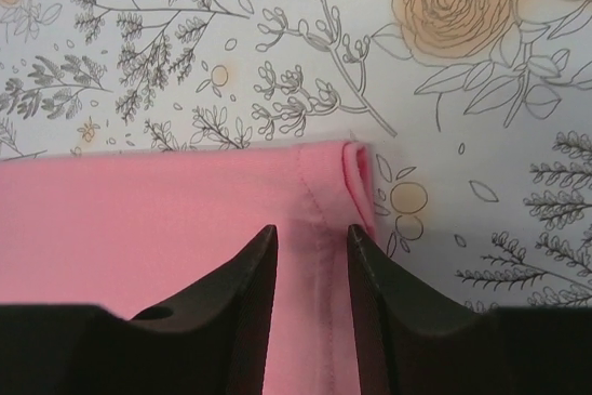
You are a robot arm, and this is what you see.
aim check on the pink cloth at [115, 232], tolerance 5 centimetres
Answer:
no
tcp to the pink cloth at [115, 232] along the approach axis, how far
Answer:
3.8 centimetres
